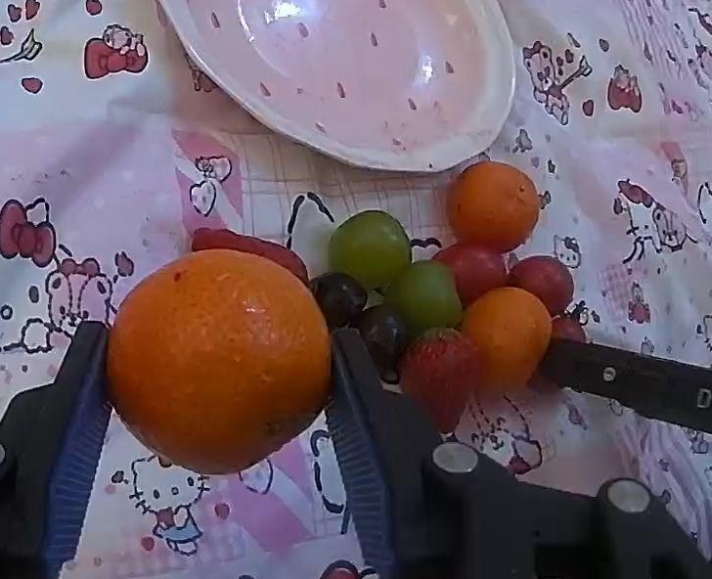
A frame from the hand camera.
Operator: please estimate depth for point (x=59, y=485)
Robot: 2.7 in
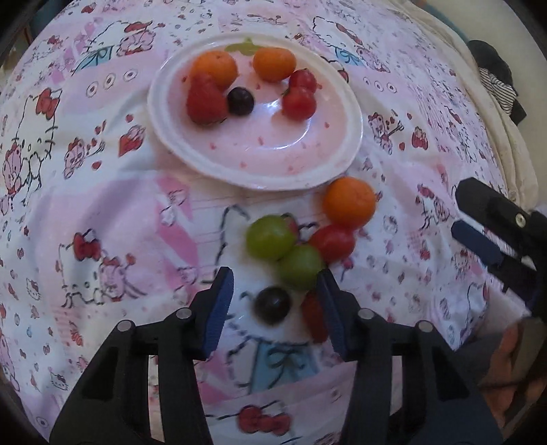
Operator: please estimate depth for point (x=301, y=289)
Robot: 5.2 in
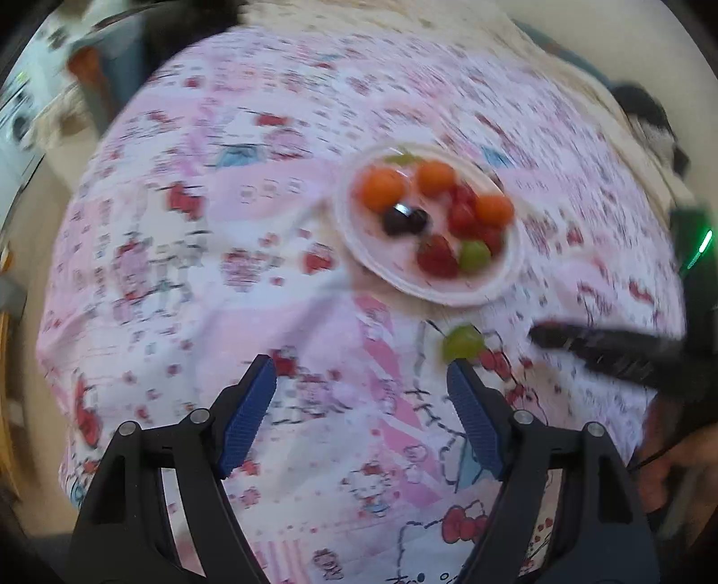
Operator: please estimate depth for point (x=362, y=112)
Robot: 12.5 in
